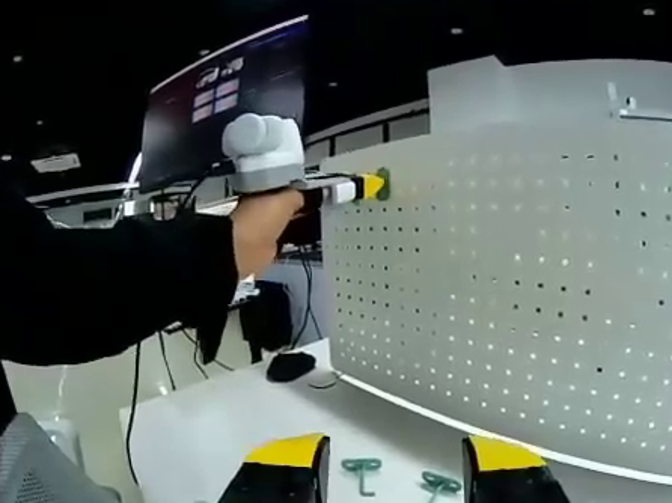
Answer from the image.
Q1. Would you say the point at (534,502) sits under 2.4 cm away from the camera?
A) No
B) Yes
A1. A

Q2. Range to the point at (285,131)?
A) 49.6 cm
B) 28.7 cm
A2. B

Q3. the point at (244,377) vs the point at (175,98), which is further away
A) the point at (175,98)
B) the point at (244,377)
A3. A

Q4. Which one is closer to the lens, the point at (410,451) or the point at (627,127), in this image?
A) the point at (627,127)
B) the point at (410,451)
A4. A

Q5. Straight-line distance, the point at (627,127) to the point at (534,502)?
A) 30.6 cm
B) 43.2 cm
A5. A

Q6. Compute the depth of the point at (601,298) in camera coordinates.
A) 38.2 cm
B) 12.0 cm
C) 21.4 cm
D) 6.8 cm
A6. C

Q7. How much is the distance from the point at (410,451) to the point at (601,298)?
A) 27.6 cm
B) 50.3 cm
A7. A

